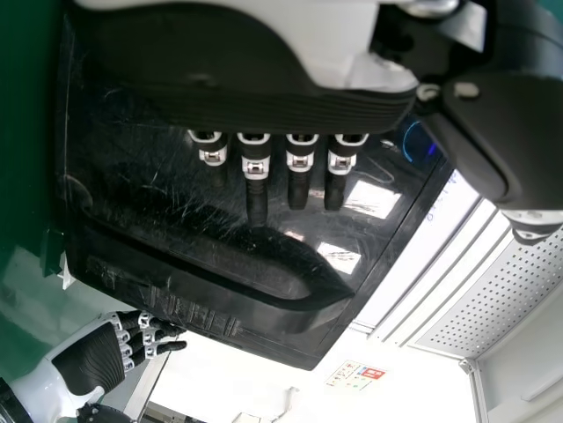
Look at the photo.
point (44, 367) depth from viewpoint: 9.1 in
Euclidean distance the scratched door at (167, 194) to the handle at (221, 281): 2.7 in
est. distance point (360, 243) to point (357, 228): 0.4 in
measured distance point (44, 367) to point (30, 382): 0.7 in
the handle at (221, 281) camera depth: 8.7 in
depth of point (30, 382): 8.5 in
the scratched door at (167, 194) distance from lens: 8.8 in
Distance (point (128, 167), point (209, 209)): 2.5 in
